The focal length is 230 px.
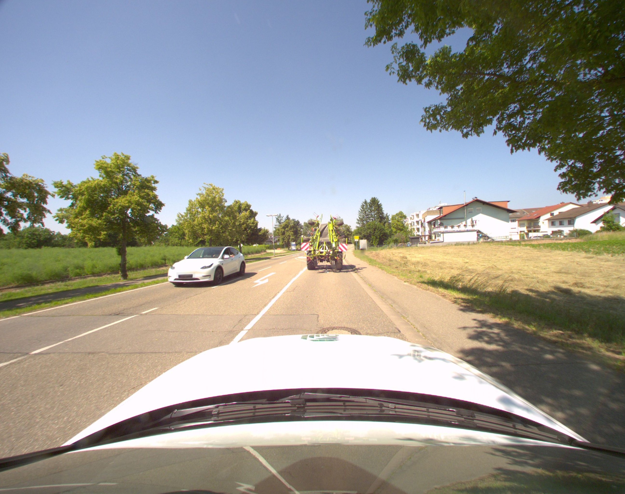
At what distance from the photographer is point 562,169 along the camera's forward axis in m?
4.83

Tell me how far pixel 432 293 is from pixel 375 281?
301 centimetres

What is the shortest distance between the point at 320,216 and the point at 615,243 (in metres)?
43.5

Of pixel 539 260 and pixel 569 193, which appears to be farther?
pixel 539 260

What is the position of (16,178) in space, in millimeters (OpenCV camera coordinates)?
(-12123, -2657, 9447)

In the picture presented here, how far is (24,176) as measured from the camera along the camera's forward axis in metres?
9.60

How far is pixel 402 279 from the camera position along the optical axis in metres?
9.59

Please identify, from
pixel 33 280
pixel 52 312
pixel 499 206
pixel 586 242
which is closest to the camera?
pixel 52 312

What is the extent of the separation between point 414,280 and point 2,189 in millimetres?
17307

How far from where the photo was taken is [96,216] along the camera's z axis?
14214 mm

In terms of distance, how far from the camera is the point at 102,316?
5.41 meters

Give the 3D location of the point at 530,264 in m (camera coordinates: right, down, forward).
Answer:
(18.29, 1.60, 20.01)

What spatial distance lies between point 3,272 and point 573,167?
32.0 metres

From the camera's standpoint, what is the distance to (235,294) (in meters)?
7.79

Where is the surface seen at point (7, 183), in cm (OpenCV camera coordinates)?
(-1188, -235, 897)

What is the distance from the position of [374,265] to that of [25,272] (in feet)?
79.3

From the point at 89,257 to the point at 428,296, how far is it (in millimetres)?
36462

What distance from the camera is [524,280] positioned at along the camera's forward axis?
42.0ft

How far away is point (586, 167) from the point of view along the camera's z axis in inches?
190

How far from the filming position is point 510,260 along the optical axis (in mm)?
23363

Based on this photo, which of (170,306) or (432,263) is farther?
(432,263)

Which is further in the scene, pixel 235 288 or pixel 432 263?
pixel 432 263

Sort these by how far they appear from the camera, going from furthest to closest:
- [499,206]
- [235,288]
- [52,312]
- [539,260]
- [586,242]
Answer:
[499,206]
[586,242]
[539,260]
[235,288]
[52,312]
